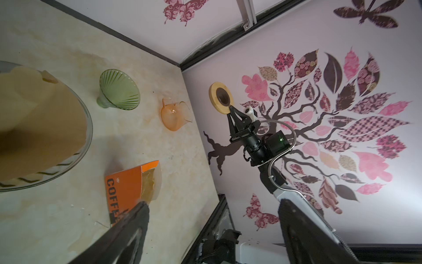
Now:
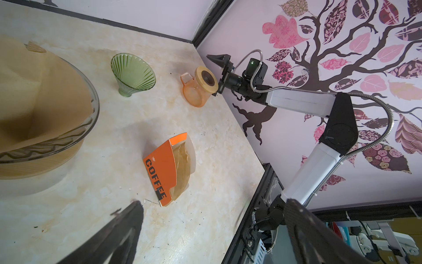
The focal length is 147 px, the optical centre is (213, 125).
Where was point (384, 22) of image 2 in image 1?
[322, 108]
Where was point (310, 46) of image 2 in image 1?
[274, 106]
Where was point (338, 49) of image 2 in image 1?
[292, 116]
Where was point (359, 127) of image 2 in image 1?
[297, 179]
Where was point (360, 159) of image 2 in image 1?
hidden
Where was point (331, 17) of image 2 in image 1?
[291, 90]
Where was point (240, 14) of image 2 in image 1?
[227, 60]
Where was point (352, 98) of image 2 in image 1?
[296, 155]
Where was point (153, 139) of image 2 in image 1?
[120, 157]
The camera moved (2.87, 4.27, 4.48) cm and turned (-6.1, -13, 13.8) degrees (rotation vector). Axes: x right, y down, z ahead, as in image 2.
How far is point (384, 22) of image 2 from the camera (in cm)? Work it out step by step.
In image 1: (322, 108)
Lens distortion: small, but non-square pixels can throw off triangulation
Estimated depth ≈ 45.4 cm
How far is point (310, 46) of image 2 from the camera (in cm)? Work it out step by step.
In image 1: (274, 106)
Lens distortion: small, but non-square pixels can throw off triangulation
Estimated depth ≈ 56.7 cm
